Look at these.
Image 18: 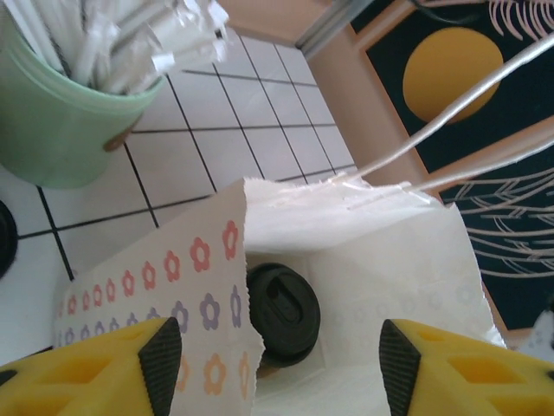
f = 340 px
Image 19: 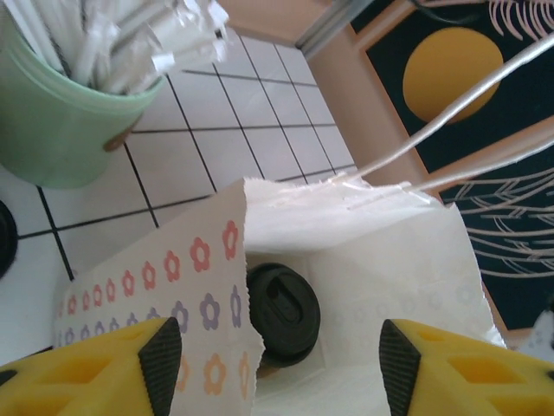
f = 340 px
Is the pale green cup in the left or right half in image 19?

left

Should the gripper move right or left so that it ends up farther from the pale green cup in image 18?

right

